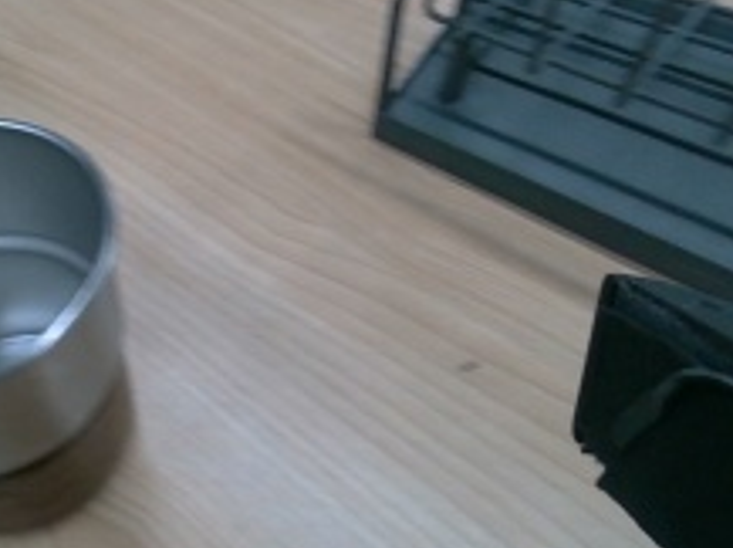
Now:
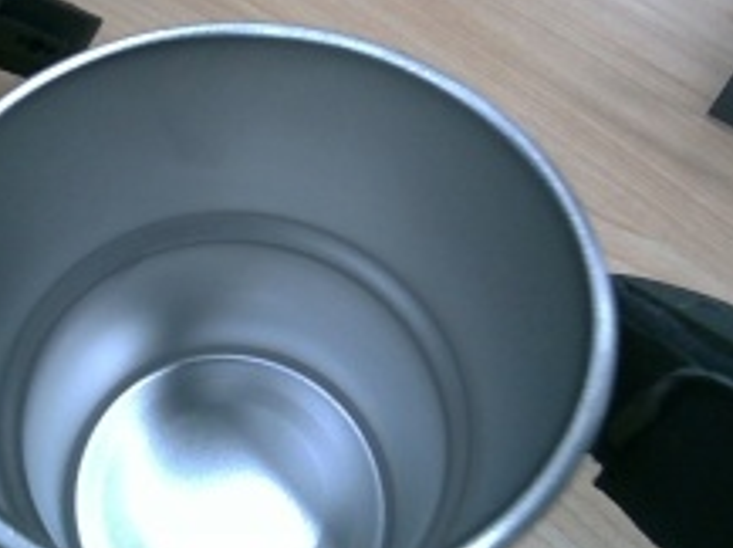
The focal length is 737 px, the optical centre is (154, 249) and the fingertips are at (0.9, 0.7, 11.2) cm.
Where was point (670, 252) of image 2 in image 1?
[332, 233]
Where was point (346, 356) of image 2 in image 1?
[82, 324]
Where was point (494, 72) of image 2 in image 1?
[230, 120]
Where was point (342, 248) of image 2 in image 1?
[67, 250]
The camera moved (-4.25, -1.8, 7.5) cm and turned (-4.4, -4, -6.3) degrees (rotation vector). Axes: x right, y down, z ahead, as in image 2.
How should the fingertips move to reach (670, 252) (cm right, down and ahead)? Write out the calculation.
Match in image 1: (332, 233)
Lens distortion: small
With the camera's turn undone = (332, 233) rotated by (4.4, 4, 6.3) degrees = (392, 198)
Shift in x = 392 - 670 = -278 px
Pixels from centre = 392 - 154 = 238 px
Depth = (focal length × move right - pixels from centre × move ahead) / shift = (737 × (-4.25) - 238 × 7.5) / (-278) = (-3132.25 - 1785) / (-278) = -4917.25 / (-278) = 17.7 cm
Right of the camera = (x - centre x) × depth / focal length = (670 - 154) × 17.7 / 737 = 12.4 cm
Down from the camera = (y - centre y) × depth / focal length = (252 - 249) × 17.7 / 737 = 0.1 cm
Offset = (right, down, depth) - fingertips = (12.4, 0.1, 17.7) - (0.9, 0.7, 11.2) = (11.5, -0.6, 6.5) cm
Between the fingers? no
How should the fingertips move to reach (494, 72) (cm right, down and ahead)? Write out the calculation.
Match in image 1: (230, 120)
Lens distortion: small
With the camera's turn undone = (230, 120) rotated by (4.4, 4, 6.3) degrees = (301, 71)
Shift in x = 301 - 494 = -193 px
Pixels from centre = 301 - 154 = 147 px
Depth = (focal length × move right - pixels from centre × move ahead) / shift = (737 × (-4.25) - 147 × 7.5) / (-193) = (-3132.25 - 1102.5) / (-193) = -4234.75 / (-193) = 21.9 cm
Right of the camera = (x - centre x) × depth / focal length = (494 - 154) × 21.9 / 737 = 10.1 cm
Down from the camera = (y - centre y) × depth / focal length = (72 - 249) × 21.9 / 737 = -5.3 cm
Offset = (right, down, depth) - fingertips = (10.1, -5.3, 21.9) - (0.9, 0.7, 11.2) = (9.2, -6.0, 10.7) cm
Between the fingers? no
